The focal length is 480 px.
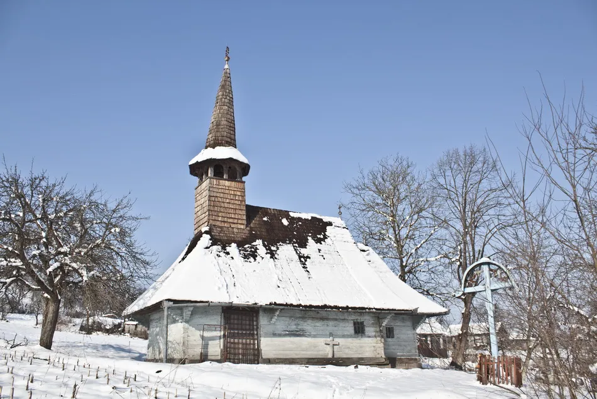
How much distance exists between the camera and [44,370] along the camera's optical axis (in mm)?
9516

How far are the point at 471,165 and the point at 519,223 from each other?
2079cm

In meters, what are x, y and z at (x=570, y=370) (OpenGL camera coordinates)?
(2.72, -1.71, -4.76)

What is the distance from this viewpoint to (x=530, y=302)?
5152 mm

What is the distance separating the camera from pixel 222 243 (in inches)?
790

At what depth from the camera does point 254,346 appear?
17.6 meters

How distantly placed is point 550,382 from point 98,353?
76.2ft

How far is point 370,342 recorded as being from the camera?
19.7 m

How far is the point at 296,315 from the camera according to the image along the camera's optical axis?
61.2ft

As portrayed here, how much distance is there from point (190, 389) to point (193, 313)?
24.6ft

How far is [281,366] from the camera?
52.3ft

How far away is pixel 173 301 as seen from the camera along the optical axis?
16.0 m

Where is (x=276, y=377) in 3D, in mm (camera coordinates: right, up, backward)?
(-595, -4735, -12672)

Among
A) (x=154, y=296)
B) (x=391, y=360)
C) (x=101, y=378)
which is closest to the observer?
(x=101, y=378)

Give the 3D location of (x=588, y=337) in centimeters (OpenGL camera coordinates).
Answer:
(319, -152, -523)

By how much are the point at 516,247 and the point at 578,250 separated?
694mm

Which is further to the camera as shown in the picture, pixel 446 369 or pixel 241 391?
pixel 446 369

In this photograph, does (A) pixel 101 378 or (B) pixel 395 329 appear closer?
(A) pixel 101 378

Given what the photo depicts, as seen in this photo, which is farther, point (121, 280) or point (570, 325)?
point (121, 280)

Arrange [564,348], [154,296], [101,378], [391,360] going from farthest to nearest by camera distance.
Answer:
1. [391,360]
2. [154,296]
3. [101,378]
4. [564,348]

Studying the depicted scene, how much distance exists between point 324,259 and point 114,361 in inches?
440

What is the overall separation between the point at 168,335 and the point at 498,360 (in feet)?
35.7

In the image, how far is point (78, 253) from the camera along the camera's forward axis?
57.1 ft
